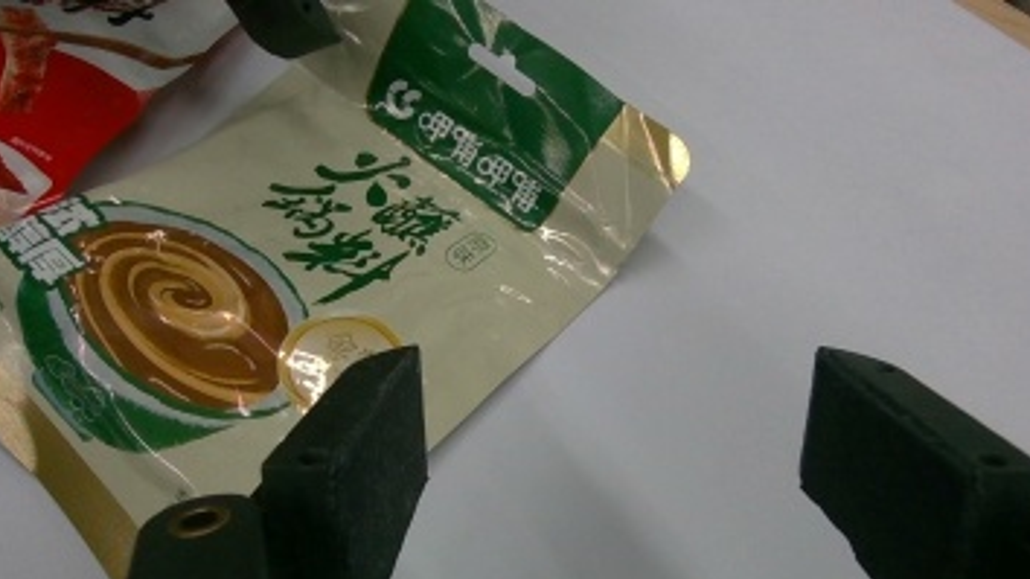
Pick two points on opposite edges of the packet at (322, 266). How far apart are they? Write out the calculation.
True span ≈ 17.8 cm
Opposite edges: (11, 450), (610, 96)
Span in pixels = √((610 - 11)² + (450 - 96)²) = 696 px
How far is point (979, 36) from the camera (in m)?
0.31
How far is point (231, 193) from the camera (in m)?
0.17
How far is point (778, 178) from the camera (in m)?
0.23
